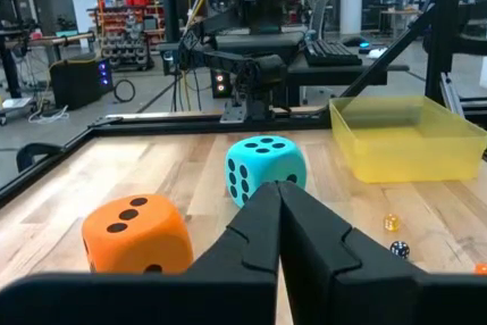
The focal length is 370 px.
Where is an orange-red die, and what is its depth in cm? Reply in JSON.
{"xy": [139, 232], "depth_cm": 30.2}
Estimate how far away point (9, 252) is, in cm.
41.8
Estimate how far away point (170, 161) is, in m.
0.648
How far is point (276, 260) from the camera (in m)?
0.063
